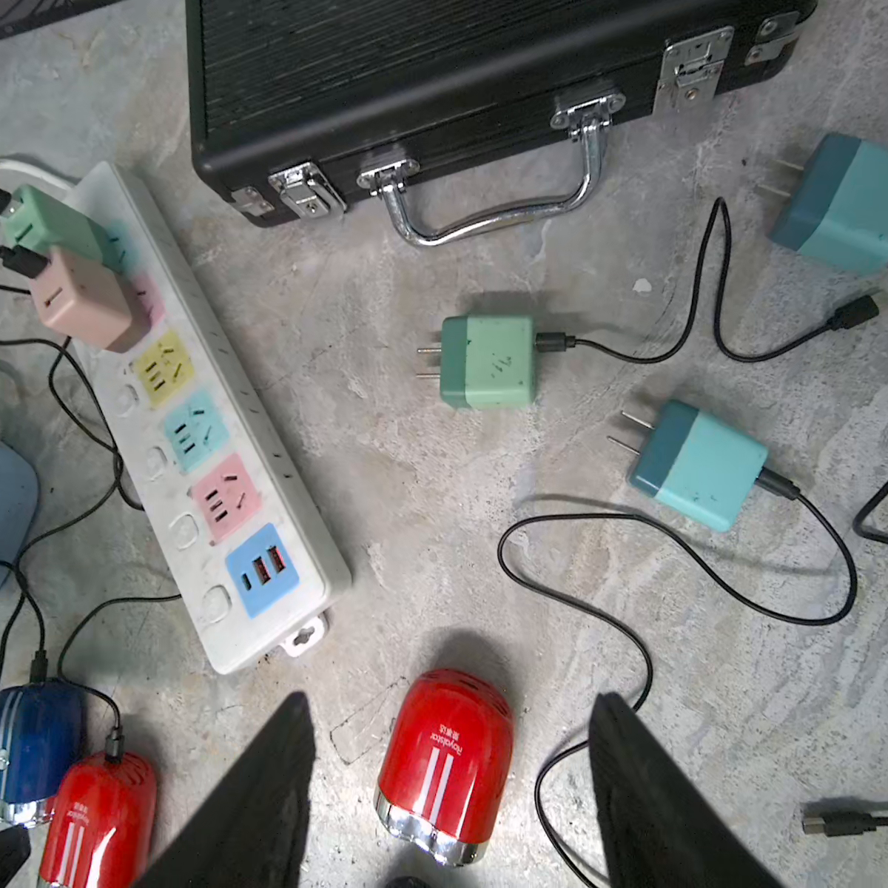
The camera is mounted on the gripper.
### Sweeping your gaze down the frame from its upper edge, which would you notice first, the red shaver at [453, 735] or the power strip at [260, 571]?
The power strip.

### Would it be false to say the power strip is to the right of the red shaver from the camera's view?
Yes.

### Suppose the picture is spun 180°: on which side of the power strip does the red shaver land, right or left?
Left.

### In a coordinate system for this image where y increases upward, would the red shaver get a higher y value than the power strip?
No.

